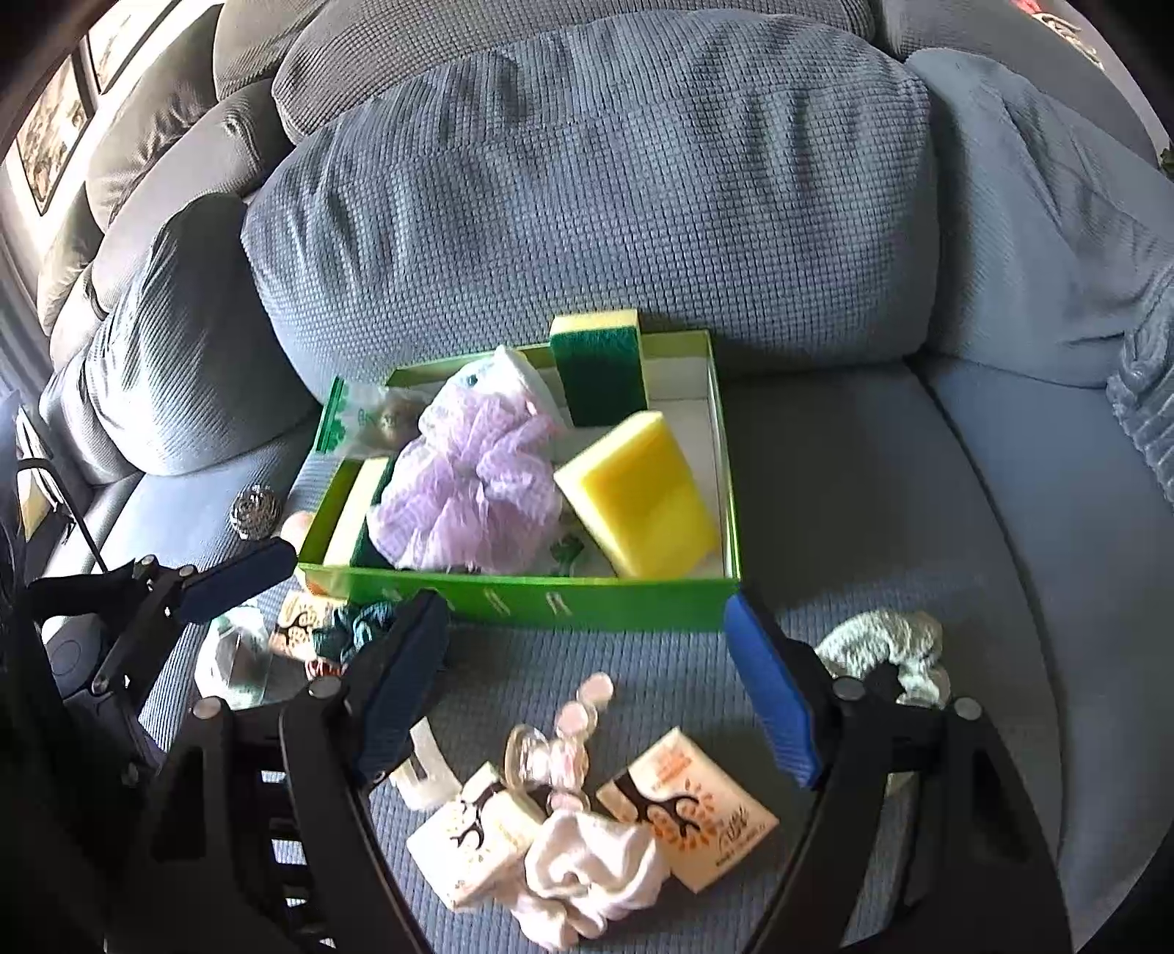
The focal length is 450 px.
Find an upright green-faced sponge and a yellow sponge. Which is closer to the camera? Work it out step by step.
Upright green-faced sponge: at (599, 364), depth ≈ 31.9 cm
Yellow sponge: at (639, 500), depth ≈ 23.4 cm
Compare the depths: 23.4 < 31.9
Closer: yellow sponge
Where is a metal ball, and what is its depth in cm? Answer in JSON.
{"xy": [255, 511], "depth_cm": 37.2}
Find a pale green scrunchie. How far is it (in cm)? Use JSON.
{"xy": [888, 646], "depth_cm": 19.2}
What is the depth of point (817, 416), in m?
0.34
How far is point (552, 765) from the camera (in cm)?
18.2
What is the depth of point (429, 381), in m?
0.38
